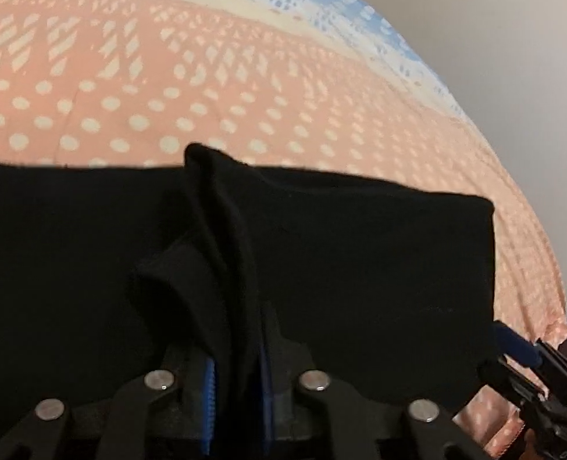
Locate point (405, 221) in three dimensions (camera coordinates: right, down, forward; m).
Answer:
(0.066, -0.004, 0.184)

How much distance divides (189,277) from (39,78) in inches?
5.53

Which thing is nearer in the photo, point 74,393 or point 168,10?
point 74,393

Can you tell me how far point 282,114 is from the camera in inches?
8.51

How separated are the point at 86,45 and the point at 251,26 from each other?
0.575ft

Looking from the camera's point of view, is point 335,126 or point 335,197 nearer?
point 335,197

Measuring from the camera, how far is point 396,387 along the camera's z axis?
0.485ft

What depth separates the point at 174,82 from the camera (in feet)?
0.62

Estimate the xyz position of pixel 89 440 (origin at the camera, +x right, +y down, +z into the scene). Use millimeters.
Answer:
(-38, 44, 55)

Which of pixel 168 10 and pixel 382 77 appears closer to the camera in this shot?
pixel 168 10

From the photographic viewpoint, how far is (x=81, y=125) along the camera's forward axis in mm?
140

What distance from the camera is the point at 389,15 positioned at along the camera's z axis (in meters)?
1.64

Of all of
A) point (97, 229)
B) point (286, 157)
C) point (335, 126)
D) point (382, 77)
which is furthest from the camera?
point (382, 77)

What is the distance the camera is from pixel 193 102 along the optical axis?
7.30 inches

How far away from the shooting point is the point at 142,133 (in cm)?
15.7

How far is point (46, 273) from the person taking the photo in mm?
99

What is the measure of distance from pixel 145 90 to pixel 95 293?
0.396 ft

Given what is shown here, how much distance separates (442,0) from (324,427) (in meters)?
1.94

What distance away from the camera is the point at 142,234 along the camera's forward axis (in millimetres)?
122

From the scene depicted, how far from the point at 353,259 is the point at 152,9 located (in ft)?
0.80

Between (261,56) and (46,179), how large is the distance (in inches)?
8.09

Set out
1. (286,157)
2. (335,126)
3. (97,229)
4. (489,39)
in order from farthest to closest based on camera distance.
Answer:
(489,39)
(335,126)
(286,157)
(97,229)

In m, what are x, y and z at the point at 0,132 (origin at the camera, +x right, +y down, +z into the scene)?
(-0.121, -0.042, 0.113)
